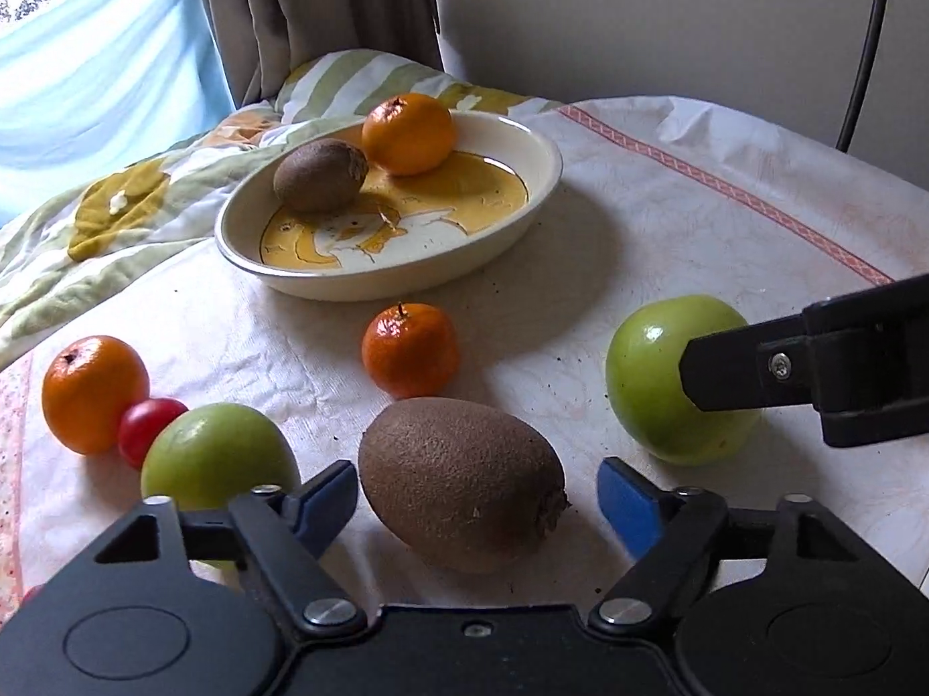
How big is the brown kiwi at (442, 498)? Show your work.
Physical size ~ 4.6 cm
Edge pixels: (404, 543), (513, 416)
Apparent size = sqrt((513 - 404)**2 + (543 - 416)**2) = 167 px
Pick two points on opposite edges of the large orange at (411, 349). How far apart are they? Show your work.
Physical size ~ 3.5 cm
Edge pixels: (362, 354), (457, 346)
Apparent size = sqrt((457 - 362)**2 + (354 - 346)**2) = 95 px
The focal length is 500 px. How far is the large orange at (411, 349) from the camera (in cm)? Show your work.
Depth = focal length * physical size / apparent size = 500 * 3.5 / 95 = 18.4 cm
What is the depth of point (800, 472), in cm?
14.9
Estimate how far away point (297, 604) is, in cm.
6.1
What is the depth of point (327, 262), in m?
0.25
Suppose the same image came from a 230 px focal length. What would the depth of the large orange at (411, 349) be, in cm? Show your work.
Depth = focal length * physical size / apparent size = 230 * 3.5 / 95 = 8.5 cm
